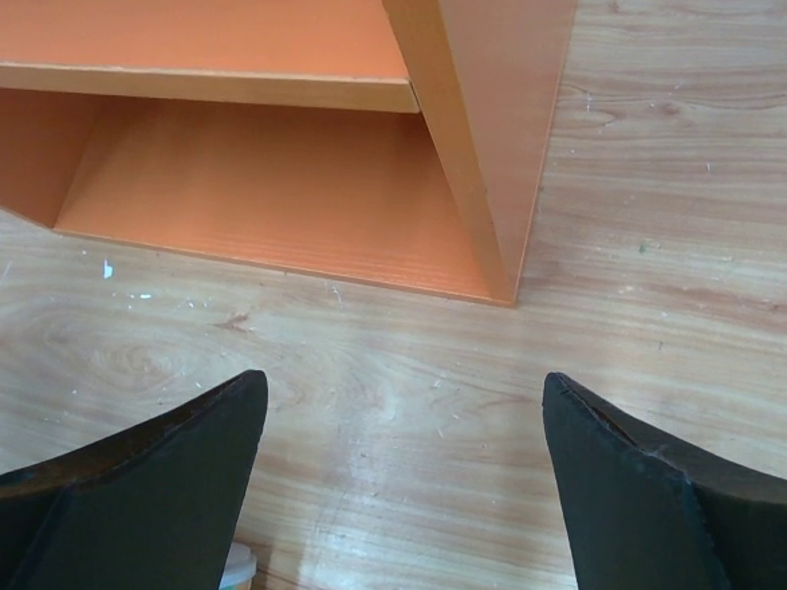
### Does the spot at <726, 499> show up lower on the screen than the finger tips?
Yes.

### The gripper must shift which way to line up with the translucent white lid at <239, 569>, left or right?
Going by the photo, left.

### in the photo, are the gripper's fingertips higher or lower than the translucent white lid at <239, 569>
The gripper's fingertips are higher in the photo.

